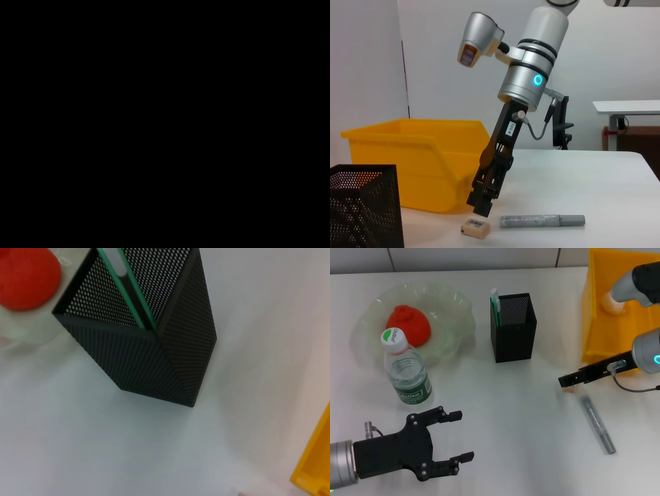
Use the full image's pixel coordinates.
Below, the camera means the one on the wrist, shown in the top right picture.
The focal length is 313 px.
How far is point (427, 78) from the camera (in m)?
0.863
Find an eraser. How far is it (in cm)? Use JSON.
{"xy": [474, 227], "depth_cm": 39.9}
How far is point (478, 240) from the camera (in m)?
0.392
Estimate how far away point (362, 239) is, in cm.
28.7
